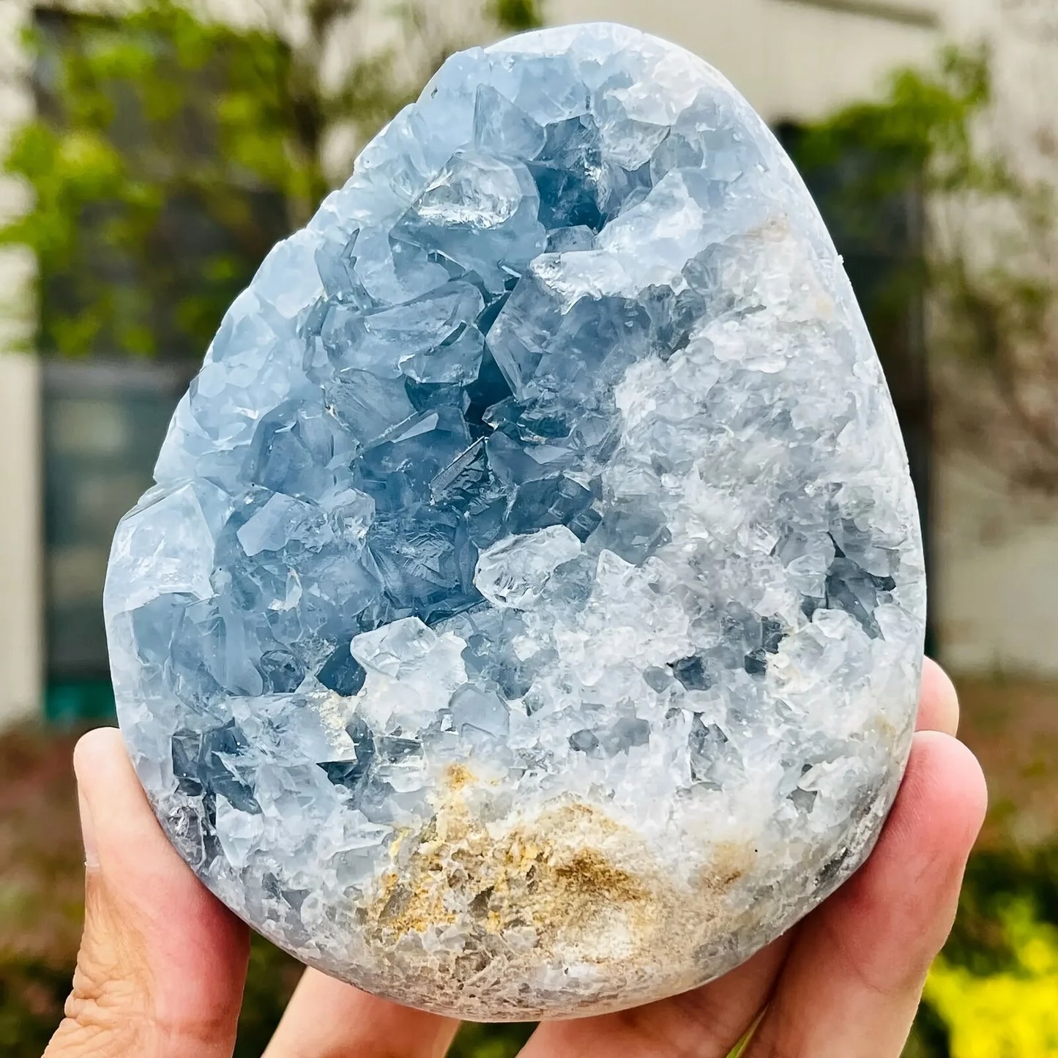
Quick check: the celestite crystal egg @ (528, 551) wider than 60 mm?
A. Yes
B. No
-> A. Yes
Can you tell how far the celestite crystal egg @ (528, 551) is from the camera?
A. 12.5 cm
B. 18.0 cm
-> B. 18.0 cm
